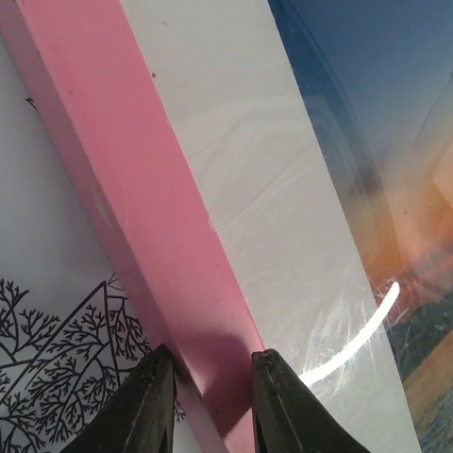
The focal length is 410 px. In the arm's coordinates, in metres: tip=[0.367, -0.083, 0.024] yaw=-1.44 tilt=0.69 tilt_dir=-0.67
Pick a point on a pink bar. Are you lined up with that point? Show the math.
Pink bar: pixel (70, 40)
Where the gripper would land if it went straight down: (211, 373)
Offset right in the image ≈ -0.031 m
Offset up in the image ≈ 0.071 m
Image right, in the arm's axes = (cos(yaw), sin(yaw)) = (cos(-1.44), sin(-1.44)) = (0.130, -0.991)
Image up, in the arm's axes = (-sin(yaw), cos(yaw)) = (0.991, 0.130)
Move = offset right × image right + offset up × image up = -0.031 × (0.130, -0.991) + 0.071 × (0.991, 0.130) = (0.066, 0.040) m
Goal = tip + move = (0.367, -0.083) + (0.066, 0.040) = (0.433, -0.043) m
Length of the move = √(0.066² + 0.040²) = 0.077 m
Lined up (within 0.02 m)? 0.077 ≥ 0.02, so no
